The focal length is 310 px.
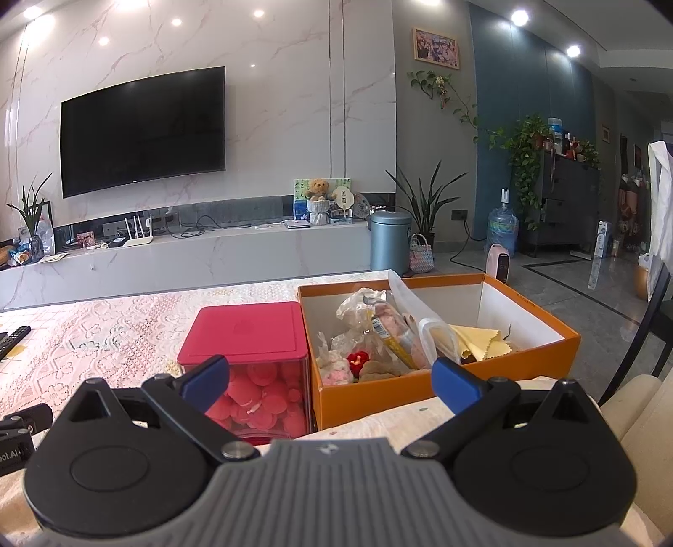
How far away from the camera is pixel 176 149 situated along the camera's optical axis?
1607mm

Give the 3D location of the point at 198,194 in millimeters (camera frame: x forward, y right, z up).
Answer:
(1826, -847, 574)

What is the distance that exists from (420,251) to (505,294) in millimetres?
1590

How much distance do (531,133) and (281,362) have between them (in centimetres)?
283.9

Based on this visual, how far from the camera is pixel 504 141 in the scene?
2141 mm

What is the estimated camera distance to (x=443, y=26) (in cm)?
178.8

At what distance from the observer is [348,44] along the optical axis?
1696mm

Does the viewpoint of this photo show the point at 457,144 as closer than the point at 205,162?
No

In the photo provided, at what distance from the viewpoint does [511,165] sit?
7.478 feet

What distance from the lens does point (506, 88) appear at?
2063 mm

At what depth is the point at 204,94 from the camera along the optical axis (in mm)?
1525

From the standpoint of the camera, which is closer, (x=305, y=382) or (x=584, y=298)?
(x=305, y=382)

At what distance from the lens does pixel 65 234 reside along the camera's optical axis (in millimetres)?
1624

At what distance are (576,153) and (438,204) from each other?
189.3cm

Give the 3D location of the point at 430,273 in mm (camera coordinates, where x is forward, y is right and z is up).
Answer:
(1995, 643, 71)

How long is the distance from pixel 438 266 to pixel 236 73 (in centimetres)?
187.8

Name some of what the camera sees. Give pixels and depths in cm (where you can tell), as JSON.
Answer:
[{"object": "yellow cloth", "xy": [484, 343], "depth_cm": 30.4}, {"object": "chair", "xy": [634, 346]}, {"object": "small red plush", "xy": [358, 360]}, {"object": "orange cardboard box", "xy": [543, 358], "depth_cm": 24.1}]

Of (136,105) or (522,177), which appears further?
(522,177)
